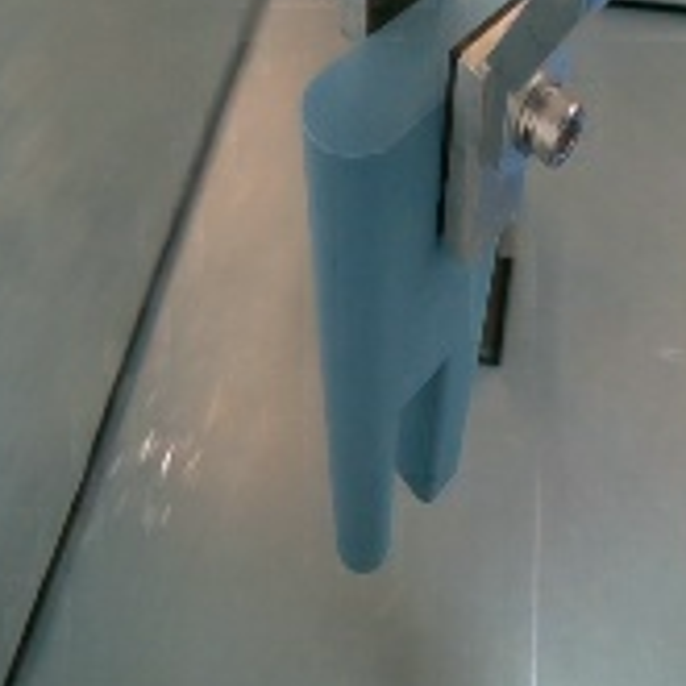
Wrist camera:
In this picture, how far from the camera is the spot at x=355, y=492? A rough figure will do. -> About 20 cm.
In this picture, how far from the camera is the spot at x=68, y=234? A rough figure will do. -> About 40 cm.
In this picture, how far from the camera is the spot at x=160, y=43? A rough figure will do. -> About 48 cm.
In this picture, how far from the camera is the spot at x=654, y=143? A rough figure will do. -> About 45 cm.
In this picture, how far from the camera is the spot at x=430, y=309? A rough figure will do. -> About 15 cm.
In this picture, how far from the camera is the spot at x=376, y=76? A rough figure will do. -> About 12 cm.
